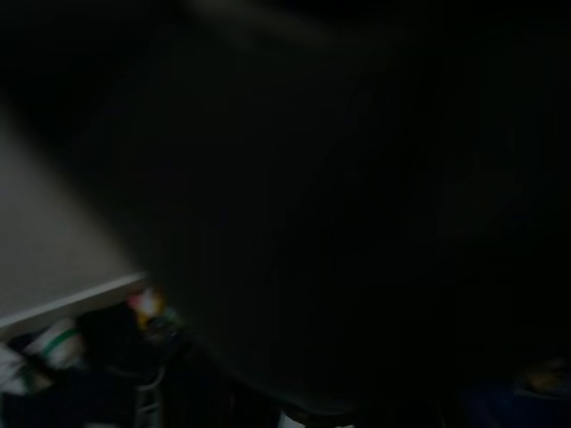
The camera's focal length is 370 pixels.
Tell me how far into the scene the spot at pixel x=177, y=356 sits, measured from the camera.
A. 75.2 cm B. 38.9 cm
A.
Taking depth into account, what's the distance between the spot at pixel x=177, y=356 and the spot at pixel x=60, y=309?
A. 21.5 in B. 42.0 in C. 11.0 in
C.
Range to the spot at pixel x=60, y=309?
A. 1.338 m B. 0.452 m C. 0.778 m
C.
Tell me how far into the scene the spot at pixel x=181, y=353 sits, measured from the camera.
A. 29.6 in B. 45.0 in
A.
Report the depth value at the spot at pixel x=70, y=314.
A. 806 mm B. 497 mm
A.
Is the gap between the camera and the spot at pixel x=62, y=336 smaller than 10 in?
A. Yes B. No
B.
